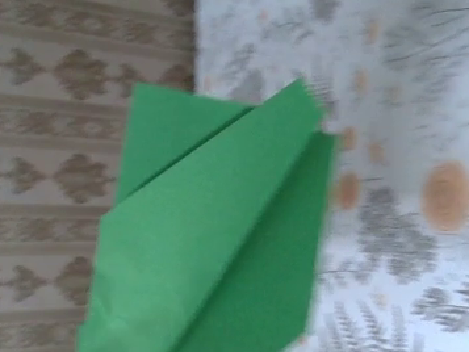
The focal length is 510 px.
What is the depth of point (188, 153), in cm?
20.3
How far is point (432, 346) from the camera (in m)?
0.316
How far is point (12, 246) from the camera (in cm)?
66.9
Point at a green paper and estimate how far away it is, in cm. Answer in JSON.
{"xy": [210, 233], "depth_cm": 20.5}
